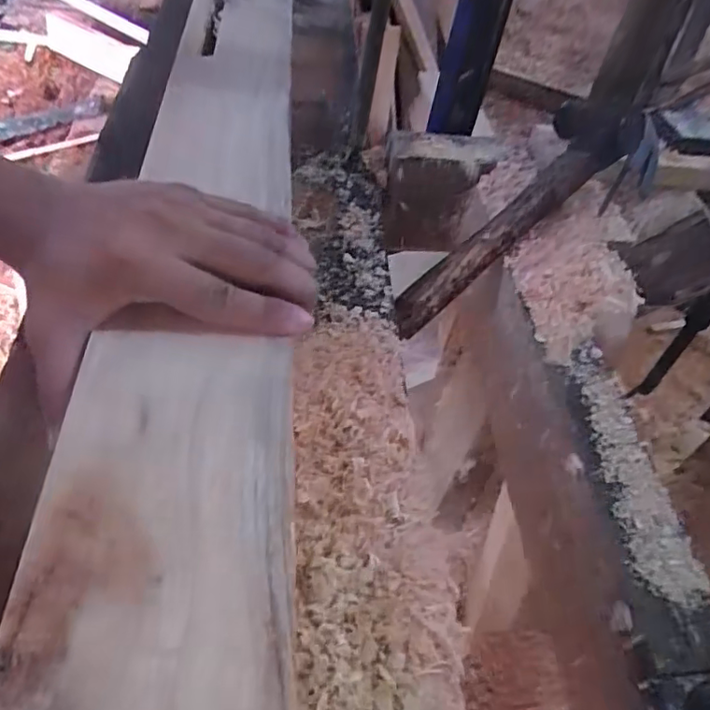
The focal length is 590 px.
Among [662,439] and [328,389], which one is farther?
[662,439]

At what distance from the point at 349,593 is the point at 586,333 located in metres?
0.241

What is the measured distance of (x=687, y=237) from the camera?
503mm

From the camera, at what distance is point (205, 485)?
22.9 cm

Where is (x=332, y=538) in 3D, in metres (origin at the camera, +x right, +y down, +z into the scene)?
(-0.011, 0.088, 0.279)

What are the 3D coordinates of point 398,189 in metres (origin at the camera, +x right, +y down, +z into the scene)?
(0.036, -0.139, 0.492)

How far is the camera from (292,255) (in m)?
0.306

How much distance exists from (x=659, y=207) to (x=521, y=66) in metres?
1.993

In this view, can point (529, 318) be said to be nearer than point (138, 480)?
No

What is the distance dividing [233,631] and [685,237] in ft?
1.593

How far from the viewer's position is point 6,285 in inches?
46.64

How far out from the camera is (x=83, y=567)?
0.205m

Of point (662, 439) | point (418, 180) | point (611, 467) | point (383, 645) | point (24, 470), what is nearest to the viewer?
point (383, 645)

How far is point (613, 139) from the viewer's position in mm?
412

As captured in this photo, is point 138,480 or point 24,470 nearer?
point 138,480

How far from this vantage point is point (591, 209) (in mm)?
432

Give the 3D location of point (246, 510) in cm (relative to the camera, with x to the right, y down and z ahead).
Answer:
(-4.2, 5.9, 22.4)

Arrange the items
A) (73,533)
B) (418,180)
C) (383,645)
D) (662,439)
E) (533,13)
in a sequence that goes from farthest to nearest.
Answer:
(533,13)
(662,439)
(418,180)
(383,645)
(73,533)

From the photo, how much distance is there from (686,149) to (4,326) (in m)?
1.134

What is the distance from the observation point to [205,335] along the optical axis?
280mm

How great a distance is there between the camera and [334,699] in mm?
230

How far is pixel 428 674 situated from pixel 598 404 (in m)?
0.194

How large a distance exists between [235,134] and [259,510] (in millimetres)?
299
